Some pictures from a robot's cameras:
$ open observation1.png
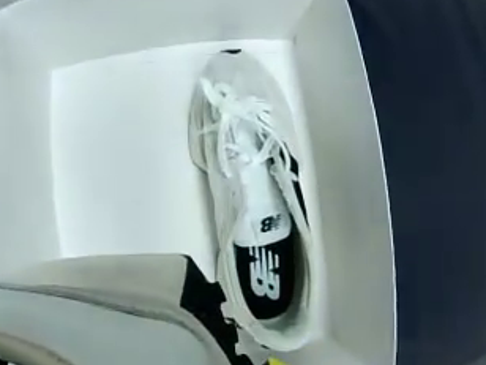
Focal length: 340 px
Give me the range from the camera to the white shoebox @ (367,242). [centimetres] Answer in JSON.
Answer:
{"estimate_cm": 26.9}
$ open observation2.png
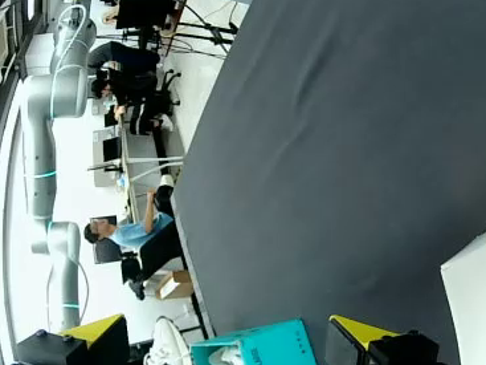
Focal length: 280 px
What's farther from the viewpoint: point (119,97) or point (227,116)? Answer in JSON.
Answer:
{"estimate": "point (119,97)"}
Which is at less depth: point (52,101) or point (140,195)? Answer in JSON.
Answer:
{"estimate": "point (52,101)"}
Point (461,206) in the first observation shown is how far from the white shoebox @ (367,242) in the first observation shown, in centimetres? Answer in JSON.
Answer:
{"estimate_cm": 24.8}
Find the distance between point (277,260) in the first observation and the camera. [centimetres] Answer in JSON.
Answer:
{"estimate_cm": 31.8}
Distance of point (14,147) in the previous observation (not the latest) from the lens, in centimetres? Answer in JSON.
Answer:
{"estimate_cm": 25.0}
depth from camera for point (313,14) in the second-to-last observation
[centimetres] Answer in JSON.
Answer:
{"estimate_cm": 31.8}
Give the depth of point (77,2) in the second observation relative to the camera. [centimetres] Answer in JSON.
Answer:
{"estimate_cm": 67.4}
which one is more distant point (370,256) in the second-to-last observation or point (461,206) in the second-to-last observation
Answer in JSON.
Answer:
{"estimate": "point (461,206) in the second-to-last observation"}
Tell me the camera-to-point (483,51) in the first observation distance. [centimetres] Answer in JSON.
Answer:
{"estimate_cm": 44.8}
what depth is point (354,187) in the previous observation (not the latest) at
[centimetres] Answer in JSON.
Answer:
{"estimate_cm": 28.4}
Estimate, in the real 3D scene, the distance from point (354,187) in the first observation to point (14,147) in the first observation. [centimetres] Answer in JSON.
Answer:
{"estimate_cm": 30.7}
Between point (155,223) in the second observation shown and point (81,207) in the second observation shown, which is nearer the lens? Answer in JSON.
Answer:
{"estimate": "point (155,223) in the second observation shown"}
